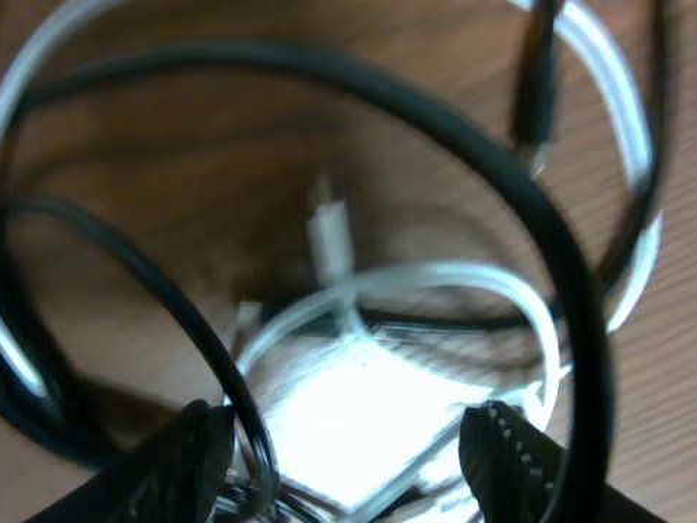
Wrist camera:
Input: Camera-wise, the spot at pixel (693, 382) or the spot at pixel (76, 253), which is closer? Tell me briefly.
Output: The spot at pixel (76, 253).
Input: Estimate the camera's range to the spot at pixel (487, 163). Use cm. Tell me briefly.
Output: It's 13 centimetres away.
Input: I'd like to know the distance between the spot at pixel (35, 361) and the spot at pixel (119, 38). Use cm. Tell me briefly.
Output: It comes to 8 centimetres.
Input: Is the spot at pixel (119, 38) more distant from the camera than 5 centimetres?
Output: yes
